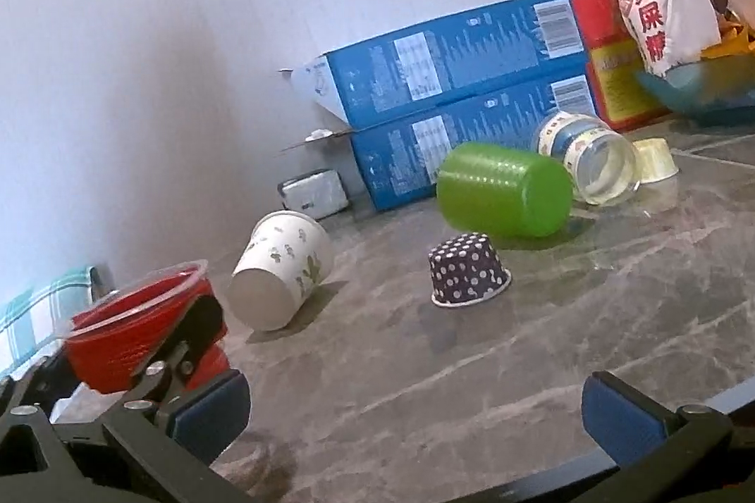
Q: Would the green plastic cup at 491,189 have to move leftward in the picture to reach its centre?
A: yes
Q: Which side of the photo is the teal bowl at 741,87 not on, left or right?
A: left
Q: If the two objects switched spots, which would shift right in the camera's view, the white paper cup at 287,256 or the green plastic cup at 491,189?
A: the white paper cup
